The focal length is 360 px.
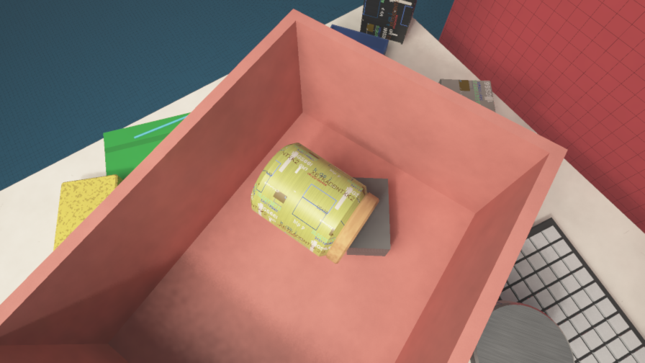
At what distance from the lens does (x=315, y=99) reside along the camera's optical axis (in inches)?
19.05

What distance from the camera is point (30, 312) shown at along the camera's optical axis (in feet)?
0.916

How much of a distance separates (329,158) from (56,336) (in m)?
0.349

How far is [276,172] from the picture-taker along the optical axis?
352 mm

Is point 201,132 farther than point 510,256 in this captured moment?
Yes

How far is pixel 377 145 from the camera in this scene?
48.2 centimetres

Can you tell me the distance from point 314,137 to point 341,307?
23.1 centimetres

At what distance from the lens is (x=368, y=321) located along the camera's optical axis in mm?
419

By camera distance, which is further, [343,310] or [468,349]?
[343,310]

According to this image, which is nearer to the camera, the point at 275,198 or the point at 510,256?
the point at 510,256

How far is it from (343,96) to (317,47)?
6.9 centimetres

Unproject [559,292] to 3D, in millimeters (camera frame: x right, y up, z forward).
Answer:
(275, -129, 421)

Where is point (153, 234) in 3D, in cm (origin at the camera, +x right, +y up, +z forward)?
(-17.1, -5.4, 36.8)

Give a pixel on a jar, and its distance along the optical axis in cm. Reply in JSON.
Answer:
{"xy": [312, 201], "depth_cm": 34.5}

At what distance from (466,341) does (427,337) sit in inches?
3.32

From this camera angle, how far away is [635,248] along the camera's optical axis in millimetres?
459

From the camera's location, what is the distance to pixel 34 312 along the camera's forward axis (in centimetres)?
28.3

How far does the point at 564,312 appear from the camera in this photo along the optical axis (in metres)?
0.414
